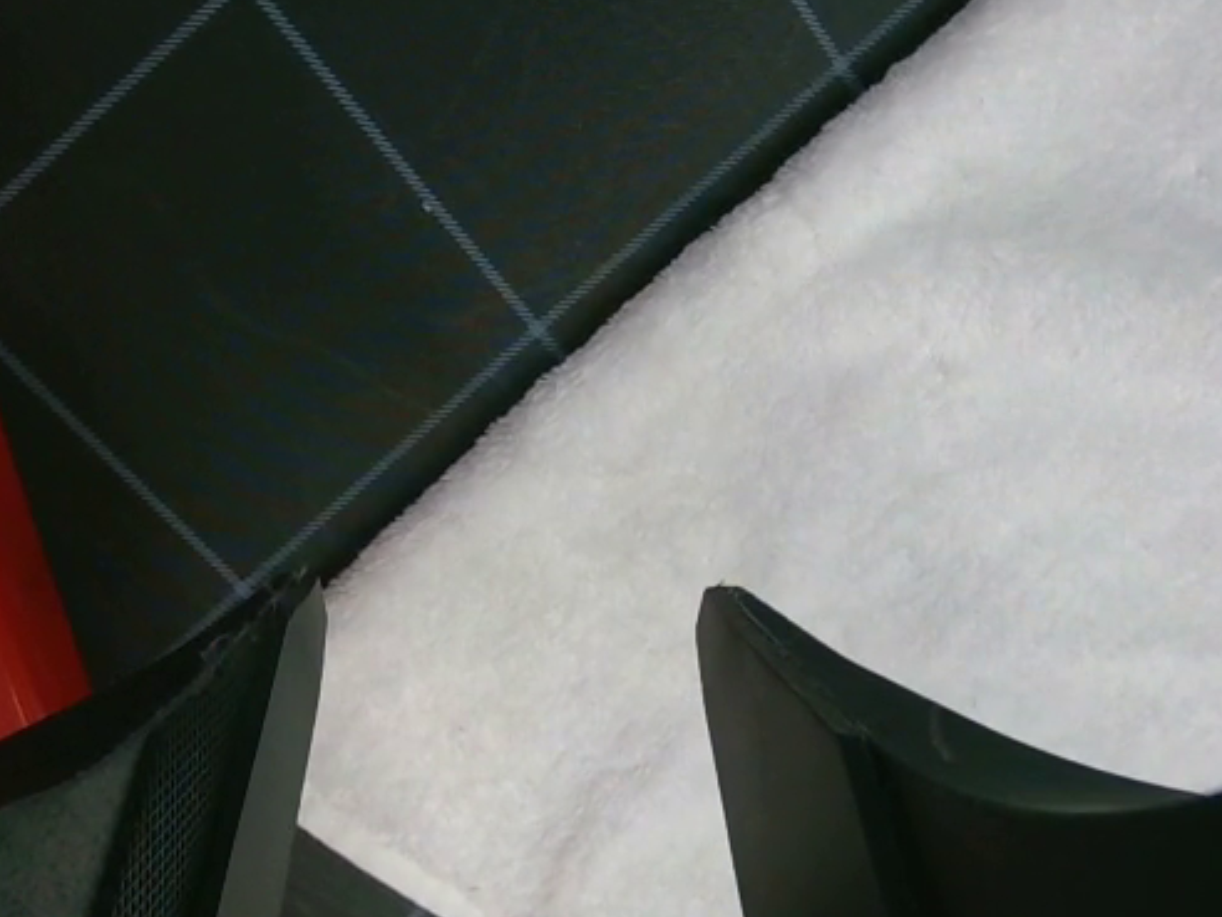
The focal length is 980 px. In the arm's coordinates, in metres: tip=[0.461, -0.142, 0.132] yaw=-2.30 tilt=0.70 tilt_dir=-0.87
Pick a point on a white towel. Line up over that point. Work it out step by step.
White towel: pixel (972, 398)
Going straight down, the gripper lands at: (464, 472)
Offset right in the picture ≈ 0.138 m
Offset up in the picture ≈ 0.018 m
Picture right, in the arm's axes = (cos(yaw), sin(yaw)) = (cos(-2.30), sin(-2.30)) = (-0.666, -0.746)
Picture up, in the arm's axes = (-sin(yaw), cos(yaw)) = (0.746, -0.666)
Move = offset right * picture right + offset up * picture up = 0.138 * (-0.666, -0.746) + 0.018 * (0.746, -0.666) = (-0.078, -0.115) m
Goal = tip + move = (0.461, -0.142) + (-0.078, -0.115) = (0.383, -0.257) m
Distance to move = sqrt((-0.078)^2 + (-0.115)^2) = 0.139 m
Already lined up (within 0.02 m)? 0.139 >= 0.02, so no
